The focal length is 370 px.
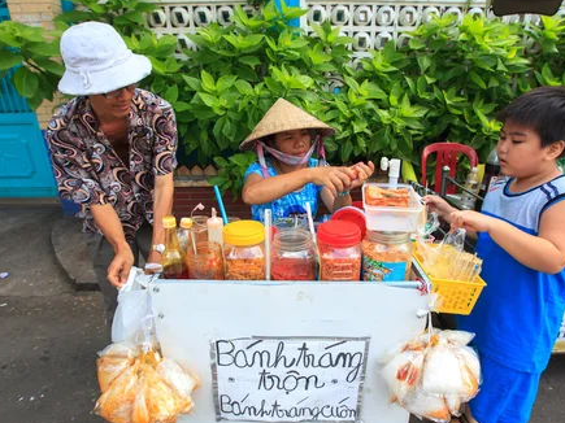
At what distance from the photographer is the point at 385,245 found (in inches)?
47.1

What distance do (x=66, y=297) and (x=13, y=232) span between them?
1691 millimetres

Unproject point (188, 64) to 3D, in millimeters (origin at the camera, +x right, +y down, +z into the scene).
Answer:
(-881, -1395, 3637)

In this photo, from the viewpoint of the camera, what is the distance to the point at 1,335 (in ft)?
9.38

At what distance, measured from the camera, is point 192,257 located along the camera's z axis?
1.30m

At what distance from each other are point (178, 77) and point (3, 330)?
248 centimetres

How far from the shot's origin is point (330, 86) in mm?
3807

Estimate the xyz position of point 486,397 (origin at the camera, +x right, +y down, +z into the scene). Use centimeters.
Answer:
(83, 76, 148)

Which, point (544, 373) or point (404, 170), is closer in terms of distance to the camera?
point (544, 373)

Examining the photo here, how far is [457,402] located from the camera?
1.17 meters

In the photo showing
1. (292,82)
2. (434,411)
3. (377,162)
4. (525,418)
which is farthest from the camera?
(377,162)

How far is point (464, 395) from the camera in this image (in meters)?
1.15

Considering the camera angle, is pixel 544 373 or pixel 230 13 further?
pixel 230 13

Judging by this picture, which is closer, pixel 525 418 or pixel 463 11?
pixel 525 418

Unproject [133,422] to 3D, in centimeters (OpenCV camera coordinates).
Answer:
(-47, 66, 117)

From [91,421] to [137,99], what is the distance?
1792mm

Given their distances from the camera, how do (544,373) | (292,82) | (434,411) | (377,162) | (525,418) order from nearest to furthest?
(434,411), (525,418), (544,373), (292,82), (377,162)

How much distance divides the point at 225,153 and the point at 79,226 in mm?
1951

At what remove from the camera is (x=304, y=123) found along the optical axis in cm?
170

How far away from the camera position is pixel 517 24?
11.8 ft

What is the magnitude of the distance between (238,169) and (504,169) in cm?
238

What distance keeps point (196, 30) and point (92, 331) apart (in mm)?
2806

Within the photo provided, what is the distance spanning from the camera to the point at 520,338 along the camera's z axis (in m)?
1.38
